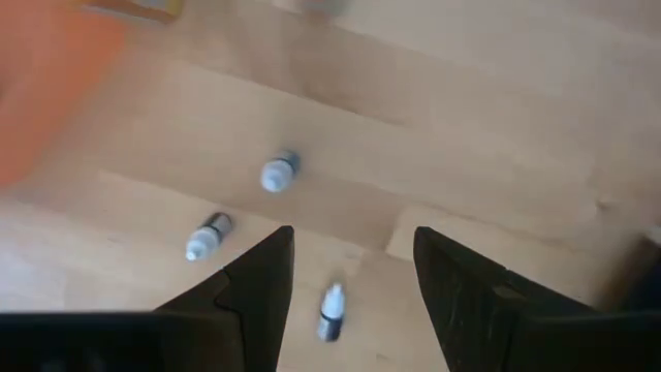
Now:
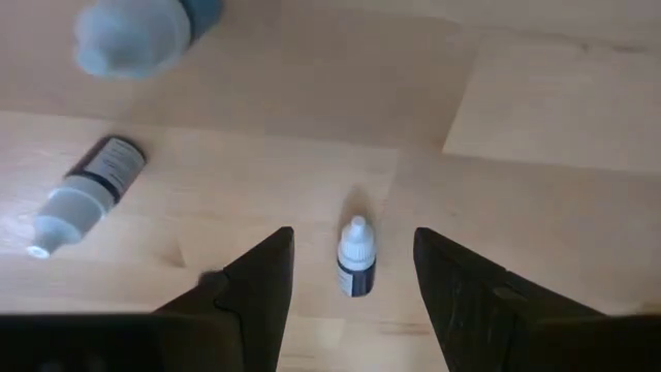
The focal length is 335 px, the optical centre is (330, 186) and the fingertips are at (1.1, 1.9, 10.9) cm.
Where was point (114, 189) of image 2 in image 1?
[221, 237]
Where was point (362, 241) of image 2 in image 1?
[338, 297]
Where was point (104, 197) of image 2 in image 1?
[217, 239]
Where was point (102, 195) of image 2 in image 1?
[217, 238]
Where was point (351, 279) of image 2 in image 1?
[327, 326]
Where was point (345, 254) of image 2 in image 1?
[326, 306]
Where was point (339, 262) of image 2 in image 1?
[321, 313]
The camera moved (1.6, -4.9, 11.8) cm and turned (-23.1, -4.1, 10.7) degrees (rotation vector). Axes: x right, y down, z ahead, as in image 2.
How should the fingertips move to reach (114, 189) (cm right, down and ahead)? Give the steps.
Same point in image 1: (221, 237)
Lens distortion: small
With the camera's turn undone = (221, 237) rotated by (23.1, 4.1, -10.7) degrees = (245, 118)
Shift in x = 245 - 114 = 131 px
Pixels from centre = 245 - 330 = -85 px
Depth = (focal length * move right - pixels from centre * move ahead) / shift = (335 * 1.6 - (-85) * 11.8) / 131 = (536 - (-1003)) / 131 = 1539 / 131 = 11.7 cm
Right of the camera = (x - centre x) * depth / focal length = (114 - 330) * 11.7 / 335 = -7.5 cm
Down from the camera = (y - centre y) * depth / focal length = (189 - 186) * 11.7 / 335 = 0.1 cm
From the fingertips = (right, down, depth) - fingertips = (-7.5, 0.1, 11.7) - (1.1, 1.9, 10.9) = (-8.6, -1.8, 0.8) cm
Between the fingers? no
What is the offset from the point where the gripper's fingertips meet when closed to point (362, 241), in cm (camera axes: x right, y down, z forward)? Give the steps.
Same point in image 1: (338, 297)
Lens distortion: small
With the camera's turn undone = (338, 297) rotated by (23.1, 4.1, -10.7) degrees = (369, 154)
Shift in y = 154 - 241 = -87 px
Pixels from centre = 154 - 186 = -32 px
Depth = (focal length * move down - pixels from centre * move ahead) / shift = (335 * (-4.9) - (-32) * 11.8) / (-87) = (-1641.5 - (-377.6)) / (-87) = -1263.9 / (-87) = 14.5 cm
Right of the camera = (x - centre x) * depth / focal length = (362 - 330) * 14.5 / 335 = 1.4 cm
Down from the camera = (y - centre y) * depth / focal length = (241 - 186) * 14.5 / 335 = 2.4 cm
From the fingertips = (right, down, depth) - fingertips = (1.4, 2.4, 14.5) - (1.1, 1.9, 10.9) = (0.3, 0.5, 3.6) cm
Between the fingers? no
